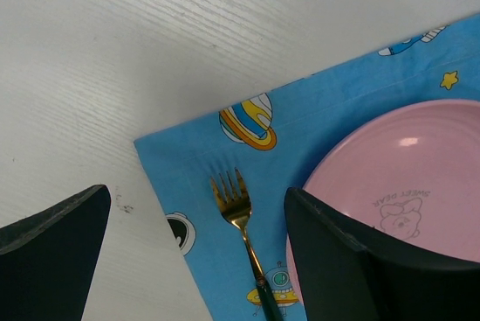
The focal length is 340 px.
> How far forward is the plate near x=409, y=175, measured from the fingertips along where the gripper points in centimeters?
6.6 centimeters
> How far forward must the end effector still travel before its fingertips draw even with the fork in centimeters?
4.9 centimeters
> How far across, left or right, is the fork from the jaws in centimeters?
right by 2.4 centimeters
> left or right for the plate
right
